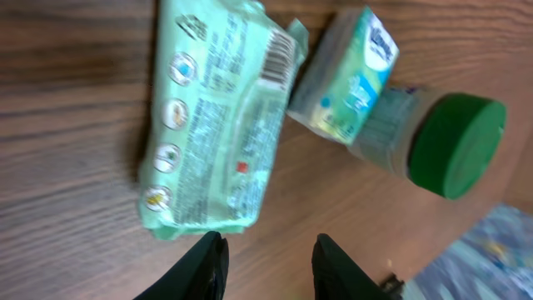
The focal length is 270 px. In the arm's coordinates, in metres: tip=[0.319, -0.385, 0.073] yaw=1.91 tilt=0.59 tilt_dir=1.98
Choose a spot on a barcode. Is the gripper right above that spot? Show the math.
Barcode: pixel (276, 71)
Where the gripper would land: (207, 182)
Error right in the picture ≈ 0.043 m
Error up in the picture ≈ 0.050 m
Picture right, in the arm's axes = (cos(yaw), sin(yaw)) = (cos(1.91), sin(1.91)) = (-0.333, 0.943)
Picture up, in the arm's axes = (-sin(yaw), cos(yaw)) = (-0.943, -0.333)
Move = error right × picture right + error up × picture up = 0.043 × (-0.333, 0.943) + 0.050 × (-0.943, -0.333) = (-0.061, 0.024) m
Target = tip + move = (0.319, -0.385) + (-0.061, 0.024) = (0.258, -0.361) m
Distance to move = √((-0.061)² + 0.024²) = 0.066 m
Lined up (within 0.02 m)? 0.066 ≥ 0.02, so no
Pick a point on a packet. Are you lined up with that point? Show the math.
Packet: pixel (345, 78)
Where the gripper would land: (207, 182)
Error right in the picture ≈ 0.089 m
Error up in the picture ≈ 0.044 m
Picture right, in the arm's axes = (cos(yaw), sin(yaw)) = (cos(1.91), sin(1.91)) = (-0.333, 0.943)
Picture up, in the arm's axes = (-sin(yaw), cos(yaw)) = (-0.943, -0.333)
Move = error right × picture right + error up × picture up = 0.089 × (-0.333, 0.943) + 0.044 × (-0.943, -0.333) = (-0.071, 0.069) m
Target = tip + move = (0.319, -0.385) + (-0.071, 0.069) = (0.248, -0.316) m
Distance to move = √((-0.071)² + 0.069²) = 0.099 m
Lined up (within 0.02 m)? 0.099 ≥ 0.02, so no
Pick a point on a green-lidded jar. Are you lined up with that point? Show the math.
Green-lidded jar: pixel (430, 136)
Where the gripper would land: (207, 182)
Error right in the picture ≈ 0.120 m
Error up in the picture ≈ 0.014 m
Picture right, in the arm's axes = (cos(yaw), sin(yaw)) = (cos(1.91), sin(1.91)) = (-0.333, 0.943)
Picture up, in the arm's axes = (-sin(yaw), cos(yaw)) = (-0.943, -0.333)
Move = error right × picture right + error up × picture up = 0.120 × (-0.333, 0.943) + 0.014 × (-0.943, -0.333) = (-0.053, 0.108) m
Target = tip + move = (0.319, -0.385) + (-0.053, 0.108) = (0.266, -0.277) m
Distance to move = √((-0.053)² + 0.108²) = 0.120 m
Lined up (within 0.02 m)? 0.120 ≥ 0.02, so no
